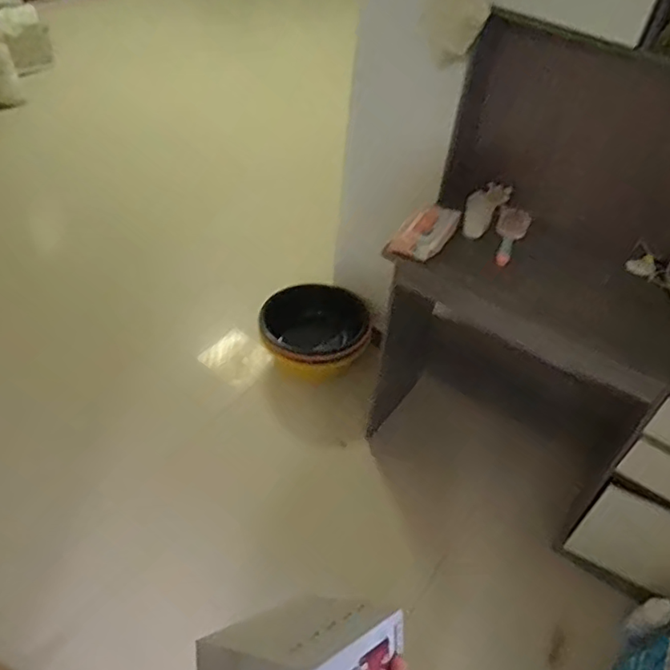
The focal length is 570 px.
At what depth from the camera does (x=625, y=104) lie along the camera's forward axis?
1.25m

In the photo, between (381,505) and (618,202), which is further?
(381,505)

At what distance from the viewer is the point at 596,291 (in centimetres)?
142.9

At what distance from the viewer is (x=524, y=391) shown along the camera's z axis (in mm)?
1460

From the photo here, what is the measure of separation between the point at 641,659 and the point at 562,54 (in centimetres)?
131.4

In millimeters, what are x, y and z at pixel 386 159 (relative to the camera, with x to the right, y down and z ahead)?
(164, -556, 1823)

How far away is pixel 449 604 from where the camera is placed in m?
1.39

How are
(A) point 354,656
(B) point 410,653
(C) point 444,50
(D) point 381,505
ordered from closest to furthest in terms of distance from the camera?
(A) point 354,656 → (C) point 444,50 → (B) point 410,653 → (D) point 381,505

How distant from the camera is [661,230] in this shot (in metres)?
1.32

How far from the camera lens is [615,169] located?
131.6 centimetres

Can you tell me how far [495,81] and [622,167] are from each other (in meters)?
0.35

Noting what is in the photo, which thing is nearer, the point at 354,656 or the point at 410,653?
the point at 354,656

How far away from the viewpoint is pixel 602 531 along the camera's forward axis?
135.2 centimetres

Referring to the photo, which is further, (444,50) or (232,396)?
(232,396)

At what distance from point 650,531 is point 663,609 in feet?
0.55

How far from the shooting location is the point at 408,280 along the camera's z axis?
1526 mm

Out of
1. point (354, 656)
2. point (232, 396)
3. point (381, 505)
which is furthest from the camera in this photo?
point (232, 396)

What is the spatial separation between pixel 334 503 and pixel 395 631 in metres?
1.22

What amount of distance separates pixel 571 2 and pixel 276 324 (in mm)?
1241

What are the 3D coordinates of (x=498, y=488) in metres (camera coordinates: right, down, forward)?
(0.424, 0.398, 1.455)

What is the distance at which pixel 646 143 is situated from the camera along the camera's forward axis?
1.27m

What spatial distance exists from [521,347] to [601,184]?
1.432 feet

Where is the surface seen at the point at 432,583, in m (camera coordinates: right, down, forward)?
(0.246, 0.627, 1.412)
